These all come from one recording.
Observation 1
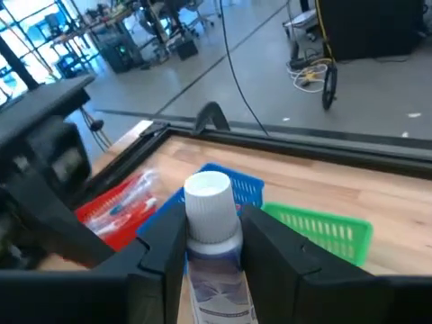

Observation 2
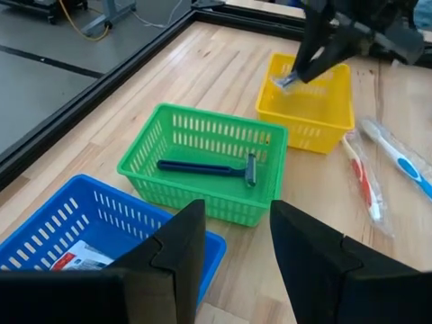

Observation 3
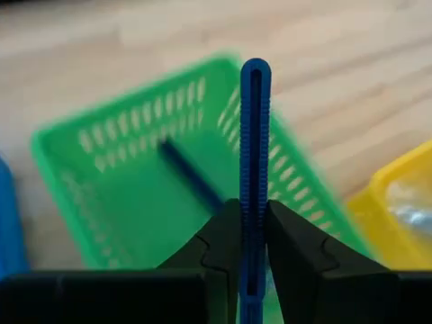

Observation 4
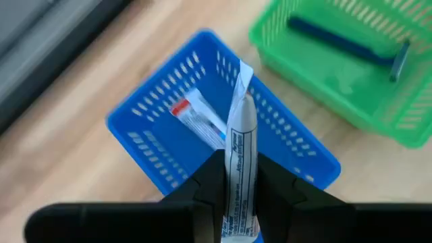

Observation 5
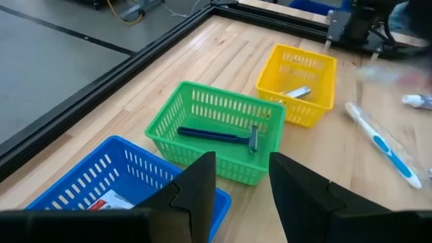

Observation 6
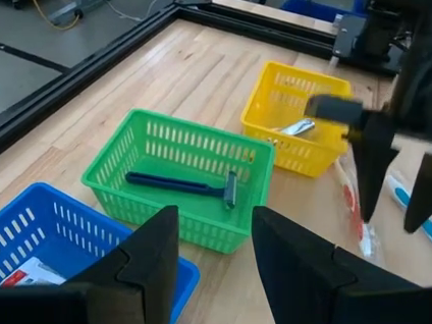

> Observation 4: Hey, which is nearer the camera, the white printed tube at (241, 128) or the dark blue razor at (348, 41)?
The white printed tube is closest.
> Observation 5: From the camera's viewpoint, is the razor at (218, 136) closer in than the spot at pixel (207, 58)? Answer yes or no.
yes
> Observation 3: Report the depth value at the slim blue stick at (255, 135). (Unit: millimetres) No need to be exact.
Approximately 98 millimetres.
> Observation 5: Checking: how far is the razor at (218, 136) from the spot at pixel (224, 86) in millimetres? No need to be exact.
Straight line: 132 millimetres.
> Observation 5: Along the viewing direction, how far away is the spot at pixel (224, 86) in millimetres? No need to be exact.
It's about 439 millimetres away.
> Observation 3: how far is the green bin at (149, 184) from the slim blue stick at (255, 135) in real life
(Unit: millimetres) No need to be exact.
Somewhere around 109 millimetres.
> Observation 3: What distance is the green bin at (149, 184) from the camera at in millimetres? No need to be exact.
That's 189 millimetres.
